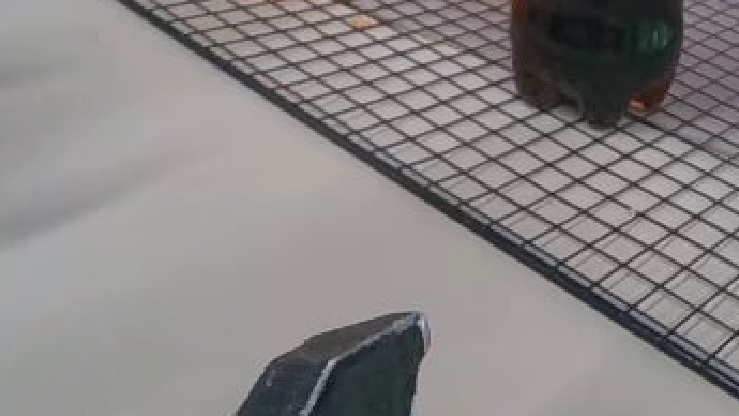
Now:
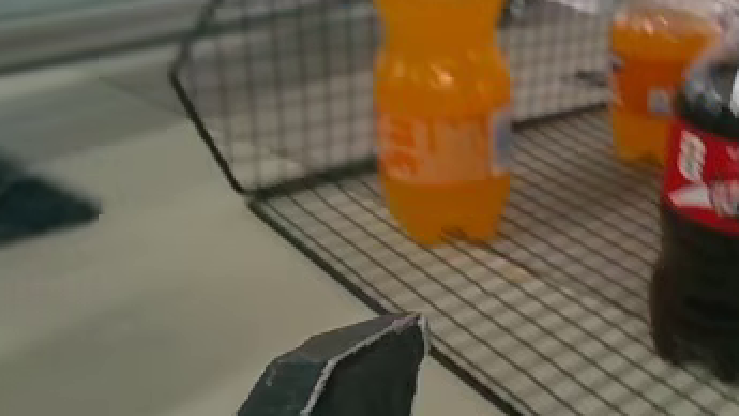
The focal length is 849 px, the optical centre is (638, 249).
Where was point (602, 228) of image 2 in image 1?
out of view
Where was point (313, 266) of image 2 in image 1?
[117, 6]
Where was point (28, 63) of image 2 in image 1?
out of view
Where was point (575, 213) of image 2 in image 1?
out of view
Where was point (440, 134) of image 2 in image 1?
out of view
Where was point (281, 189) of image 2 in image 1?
out of view
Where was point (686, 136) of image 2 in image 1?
out of view
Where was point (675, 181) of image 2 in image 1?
out of view
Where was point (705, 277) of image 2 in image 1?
out of view
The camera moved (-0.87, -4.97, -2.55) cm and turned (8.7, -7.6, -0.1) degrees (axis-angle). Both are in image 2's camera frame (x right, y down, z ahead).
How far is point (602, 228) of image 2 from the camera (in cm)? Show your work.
Match in image 1: out of view, so can't triangulate
Depth by eye ≈ 42.7 cm
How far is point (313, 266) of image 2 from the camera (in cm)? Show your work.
Match in image 1: (117, 6)
Lens distortion: too large to triangulate
Depth by eye ≈ 37.7 cm
